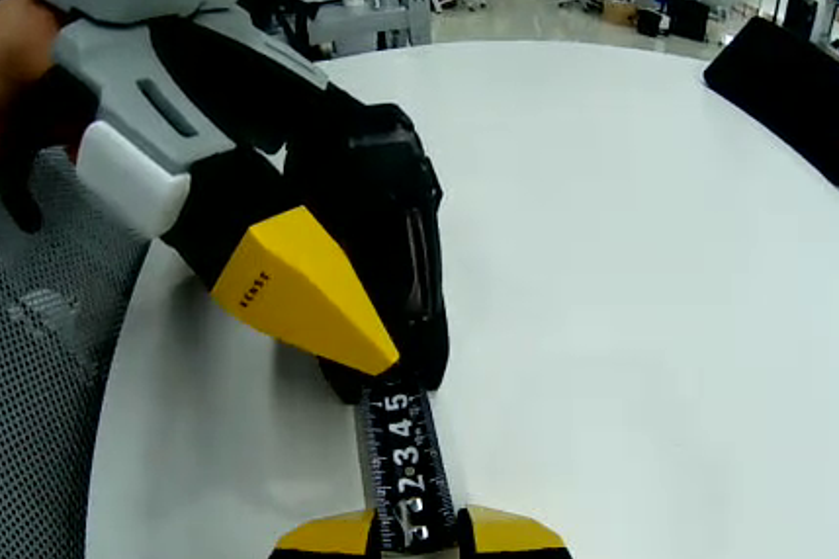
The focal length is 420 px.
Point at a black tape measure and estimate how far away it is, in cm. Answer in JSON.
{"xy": [397, 440], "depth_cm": 12.6}
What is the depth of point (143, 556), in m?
0.114
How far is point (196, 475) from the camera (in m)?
0.135
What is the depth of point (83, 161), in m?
0.076
